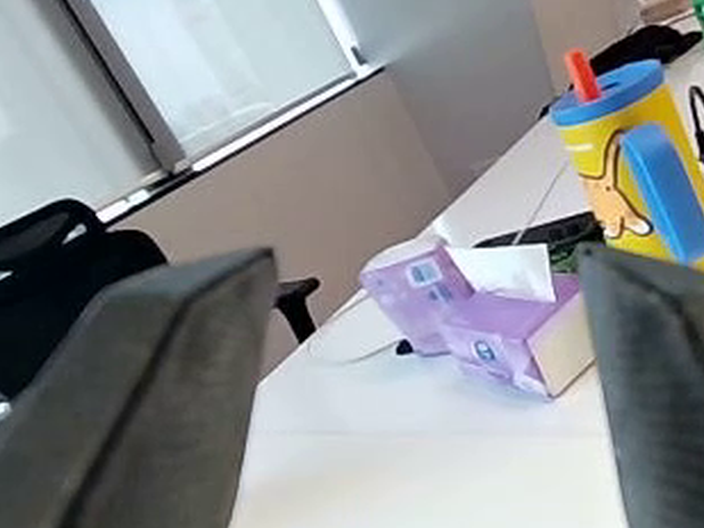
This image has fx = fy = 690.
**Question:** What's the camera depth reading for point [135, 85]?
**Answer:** 2.06 metres

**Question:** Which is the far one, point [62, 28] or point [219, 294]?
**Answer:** Point [62, 28]

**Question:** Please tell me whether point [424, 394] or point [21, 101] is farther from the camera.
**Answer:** Point [21, 101]

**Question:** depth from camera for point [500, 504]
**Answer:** 0.46 metres

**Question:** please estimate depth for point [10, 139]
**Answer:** 1.83 metres

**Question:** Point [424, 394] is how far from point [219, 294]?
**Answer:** 0.58 metres

